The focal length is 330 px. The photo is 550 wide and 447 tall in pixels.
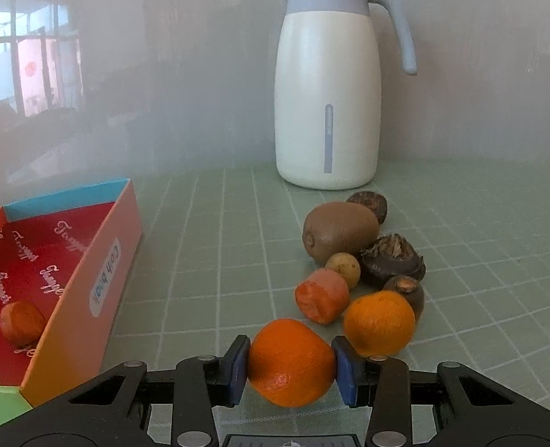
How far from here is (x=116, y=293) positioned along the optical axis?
0.710ft

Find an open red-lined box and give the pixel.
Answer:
(83, 241)

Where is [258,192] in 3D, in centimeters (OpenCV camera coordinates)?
(-1.9, -3.6, 39.0)

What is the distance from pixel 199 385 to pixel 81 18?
527 millimetres

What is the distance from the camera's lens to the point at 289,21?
0.33m

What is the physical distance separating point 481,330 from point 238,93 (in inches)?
16.16

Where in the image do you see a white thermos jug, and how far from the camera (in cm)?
[328,86], 33.2 cm

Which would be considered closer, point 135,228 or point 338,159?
point 135,228

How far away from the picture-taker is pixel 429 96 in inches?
18.04

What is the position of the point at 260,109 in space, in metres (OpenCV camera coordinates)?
(-0.021, -0.164, 0.455)

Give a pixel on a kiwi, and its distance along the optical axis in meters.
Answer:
(340, 228), 0.230 meters

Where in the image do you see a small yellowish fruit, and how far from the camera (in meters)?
[343,268], 0.208 meters

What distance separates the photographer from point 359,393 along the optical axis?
89mm

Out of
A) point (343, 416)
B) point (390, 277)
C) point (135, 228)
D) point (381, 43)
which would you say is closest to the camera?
point (343, 416)

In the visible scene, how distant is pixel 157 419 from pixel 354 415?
9.9 cm

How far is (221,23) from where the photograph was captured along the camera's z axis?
1.301 feet

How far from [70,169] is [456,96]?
0.63m

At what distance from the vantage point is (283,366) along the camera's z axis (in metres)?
0.12

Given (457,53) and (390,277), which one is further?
(457,53)

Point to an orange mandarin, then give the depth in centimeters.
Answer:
(291, 359), 11.6 centimeters

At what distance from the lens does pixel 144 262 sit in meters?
0.27

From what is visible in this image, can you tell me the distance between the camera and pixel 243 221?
1.072 feet
